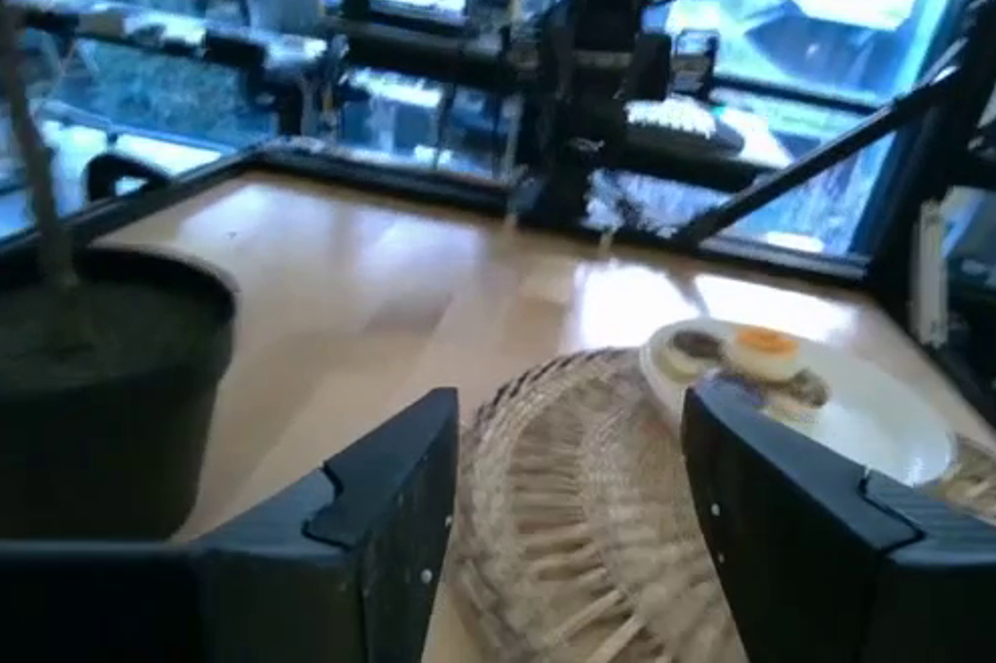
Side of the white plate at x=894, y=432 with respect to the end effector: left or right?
Right
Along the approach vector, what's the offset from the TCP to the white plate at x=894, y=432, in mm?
~285 millimetres
